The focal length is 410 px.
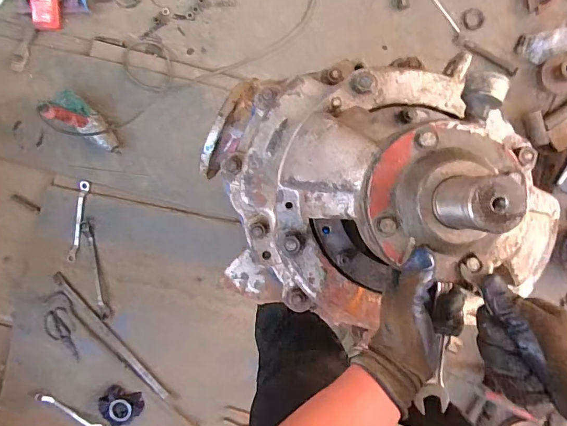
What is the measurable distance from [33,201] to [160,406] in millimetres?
774

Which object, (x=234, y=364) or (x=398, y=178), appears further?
(x=234, y=364)

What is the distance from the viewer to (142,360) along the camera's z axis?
52.22 inches

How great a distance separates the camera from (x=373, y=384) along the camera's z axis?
40.3cm

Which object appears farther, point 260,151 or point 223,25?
point 223,25

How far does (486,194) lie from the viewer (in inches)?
12.06

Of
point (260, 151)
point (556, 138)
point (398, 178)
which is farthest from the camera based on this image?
point (556, 138)

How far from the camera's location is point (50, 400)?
51.92 inches

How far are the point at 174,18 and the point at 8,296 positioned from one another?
40.54 inches

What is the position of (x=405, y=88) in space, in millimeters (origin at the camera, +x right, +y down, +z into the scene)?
(160, -162, 537)

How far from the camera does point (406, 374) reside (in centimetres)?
40.8

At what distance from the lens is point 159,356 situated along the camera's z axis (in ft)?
4.41

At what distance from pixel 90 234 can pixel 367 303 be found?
1.07 m

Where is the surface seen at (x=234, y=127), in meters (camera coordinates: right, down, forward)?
(-0.091, -0.157, 0.755)

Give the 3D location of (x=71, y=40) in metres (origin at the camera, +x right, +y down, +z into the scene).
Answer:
(-0.705, -0.572, 1.363)

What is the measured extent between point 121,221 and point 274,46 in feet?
2.46

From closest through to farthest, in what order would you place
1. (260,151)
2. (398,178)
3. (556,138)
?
1. (398,178)
2. (260,151)
3. (556,138)

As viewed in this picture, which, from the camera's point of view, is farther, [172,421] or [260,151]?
[172,421]

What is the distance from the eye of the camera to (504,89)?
405 mm

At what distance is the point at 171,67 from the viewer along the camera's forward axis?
1.33 meters

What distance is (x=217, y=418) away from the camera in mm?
1317

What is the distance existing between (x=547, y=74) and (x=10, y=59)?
174.4cm

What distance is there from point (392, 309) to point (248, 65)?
3.513ft
